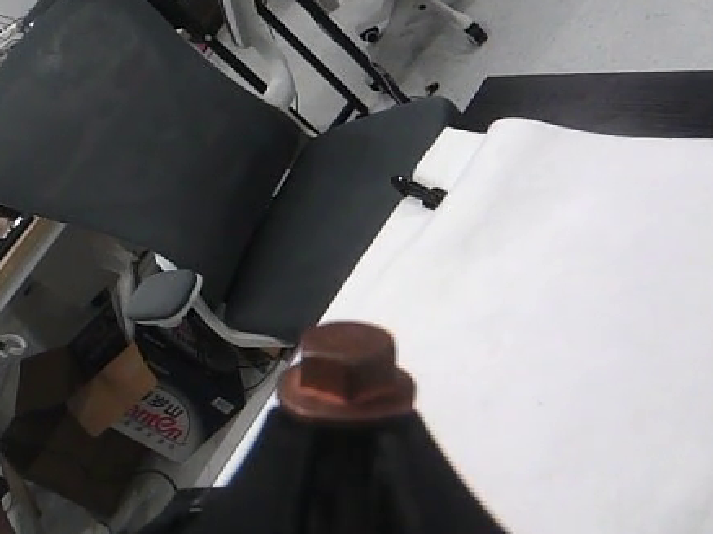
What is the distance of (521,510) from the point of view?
0.490 metres

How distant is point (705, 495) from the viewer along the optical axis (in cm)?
42.3

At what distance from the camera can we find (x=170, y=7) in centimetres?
175.0

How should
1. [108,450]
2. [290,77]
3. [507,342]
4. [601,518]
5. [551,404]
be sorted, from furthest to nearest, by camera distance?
1. [108,450]
2. [290,77]
3. [507,342]
4. [551,404]
5. [601,518]

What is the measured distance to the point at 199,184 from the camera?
5.036 feet

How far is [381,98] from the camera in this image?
2465 mm

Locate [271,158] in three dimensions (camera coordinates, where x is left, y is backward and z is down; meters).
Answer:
(0.178, -1.642, -0.225)

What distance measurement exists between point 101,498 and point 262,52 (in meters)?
1.229

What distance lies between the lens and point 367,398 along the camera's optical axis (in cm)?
11.0

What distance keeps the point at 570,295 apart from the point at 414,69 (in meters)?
2.039

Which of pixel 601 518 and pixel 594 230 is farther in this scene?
pixel 594 230

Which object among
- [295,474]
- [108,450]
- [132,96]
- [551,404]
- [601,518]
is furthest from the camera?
[108,450]

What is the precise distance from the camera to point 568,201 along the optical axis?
24.05 inches

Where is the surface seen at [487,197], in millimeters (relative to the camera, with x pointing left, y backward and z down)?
(-110, -670, -58)

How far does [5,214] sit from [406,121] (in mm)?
960

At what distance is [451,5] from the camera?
2.573 m

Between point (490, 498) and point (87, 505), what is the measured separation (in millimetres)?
1800

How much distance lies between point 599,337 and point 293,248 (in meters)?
1.000

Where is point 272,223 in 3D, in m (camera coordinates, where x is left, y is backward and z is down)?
(0.169, -1.600, -0.087)

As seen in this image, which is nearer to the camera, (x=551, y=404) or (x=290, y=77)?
(x=551, y=404)

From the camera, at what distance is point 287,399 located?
0.367ft

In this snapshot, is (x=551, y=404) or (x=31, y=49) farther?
(x=31, y=49)

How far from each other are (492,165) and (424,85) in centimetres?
176.7
